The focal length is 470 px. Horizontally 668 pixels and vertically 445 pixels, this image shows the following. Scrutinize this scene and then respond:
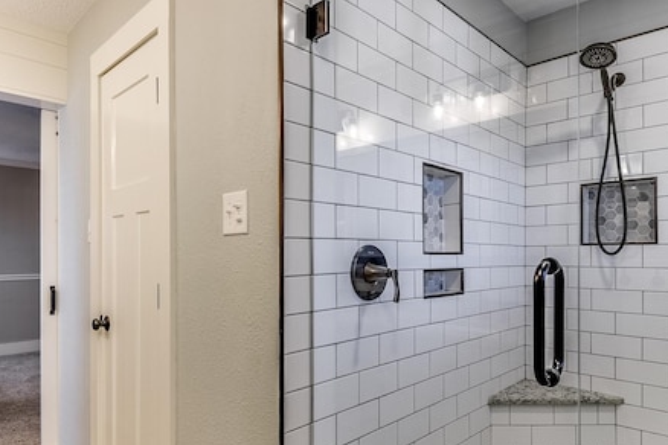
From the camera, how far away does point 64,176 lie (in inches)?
99.2

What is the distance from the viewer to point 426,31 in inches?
64.7

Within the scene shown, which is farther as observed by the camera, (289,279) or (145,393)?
(145,393)

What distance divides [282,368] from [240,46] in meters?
0.94

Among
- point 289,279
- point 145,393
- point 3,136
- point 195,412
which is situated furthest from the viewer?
point 3,136

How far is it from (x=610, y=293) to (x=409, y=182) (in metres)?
0.75

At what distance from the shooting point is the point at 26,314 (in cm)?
586

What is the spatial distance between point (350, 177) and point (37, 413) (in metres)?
3.45

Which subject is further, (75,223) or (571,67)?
(75,223)

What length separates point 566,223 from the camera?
1.56 metres

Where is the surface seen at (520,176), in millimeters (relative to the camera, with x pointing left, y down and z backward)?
(-654, -159, -1653)

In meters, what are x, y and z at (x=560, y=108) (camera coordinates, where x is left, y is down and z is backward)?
(-0.77, -0.38, -1.62)

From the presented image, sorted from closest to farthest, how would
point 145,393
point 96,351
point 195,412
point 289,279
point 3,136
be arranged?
1. point 289,279
2. point 195,412
3. point 145,393
4. point 96,351
5. point 3,136

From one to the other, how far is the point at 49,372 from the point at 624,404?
2.79 meters

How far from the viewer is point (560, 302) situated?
60.3 inches

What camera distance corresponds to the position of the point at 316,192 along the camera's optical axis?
4.40ft

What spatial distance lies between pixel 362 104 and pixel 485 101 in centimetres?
49

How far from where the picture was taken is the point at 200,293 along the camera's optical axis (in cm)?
153

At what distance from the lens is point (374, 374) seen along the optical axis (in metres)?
1.48

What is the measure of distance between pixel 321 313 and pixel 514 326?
70 cm

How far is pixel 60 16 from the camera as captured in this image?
2.38m

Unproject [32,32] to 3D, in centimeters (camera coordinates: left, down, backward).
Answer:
(154, -96, -247)

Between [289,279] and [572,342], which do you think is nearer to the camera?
[289,279]
